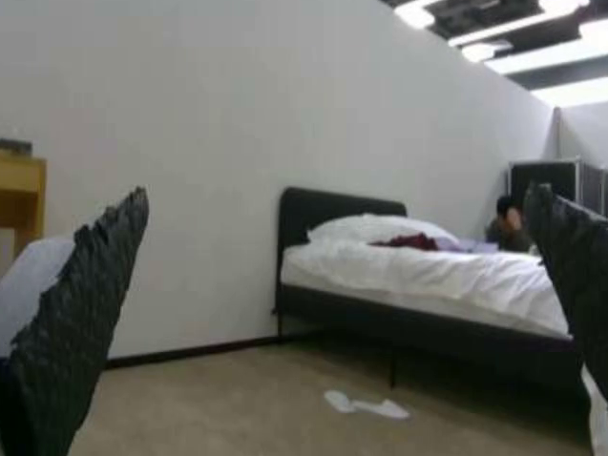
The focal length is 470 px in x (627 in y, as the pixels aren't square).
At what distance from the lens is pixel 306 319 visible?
293.0cm

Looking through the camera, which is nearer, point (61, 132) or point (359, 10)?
point (61, 132)

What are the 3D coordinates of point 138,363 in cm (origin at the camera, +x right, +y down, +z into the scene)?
(-88.5, 54.7, 251.6)

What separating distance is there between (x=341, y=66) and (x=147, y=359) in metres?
2.05

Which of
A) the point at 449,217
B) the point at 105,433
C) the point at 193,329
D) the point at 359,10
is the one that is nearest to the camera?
the point at 105,433

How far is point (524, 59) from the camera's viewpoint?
7513 millimetres

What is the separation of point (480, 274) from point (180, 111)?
5.637 feet

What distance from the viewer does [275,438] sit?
5.878 feet

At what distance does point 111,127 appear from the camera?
2.39m

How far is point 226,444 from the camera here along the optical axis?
1717 mm

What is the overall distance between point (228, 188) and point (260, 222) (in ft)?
0.95

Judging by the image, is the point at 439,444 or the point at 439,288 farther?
the point at 439,288

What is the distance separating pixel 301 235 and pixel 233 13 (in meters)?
1.17

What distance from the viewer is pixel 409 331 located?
2354 mm

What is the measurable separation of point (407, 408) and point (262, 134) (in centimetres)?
157.2

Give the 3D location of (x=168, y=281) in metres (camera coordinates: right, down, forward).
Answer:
(-0.760, 0.226, 2.625)

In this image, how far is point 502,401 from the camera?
227.7 centimetres

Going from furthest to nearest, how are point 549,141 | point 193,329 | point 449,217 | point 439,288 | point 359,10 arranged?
point 549,141
point 449,217
point 359,10
point 193,329
point 439,288

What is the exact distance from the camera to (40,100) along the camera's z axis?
217.4 cm

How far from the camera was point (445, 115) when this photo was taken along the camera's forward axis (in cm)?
438.7

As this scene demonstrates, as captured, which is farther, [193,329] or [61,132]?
[193,329]

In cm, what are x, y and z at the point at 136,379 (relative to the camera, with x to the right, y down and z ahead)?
(-82.5, 55.7, 230.4)

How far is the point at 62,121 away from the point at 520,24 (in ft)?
23.21
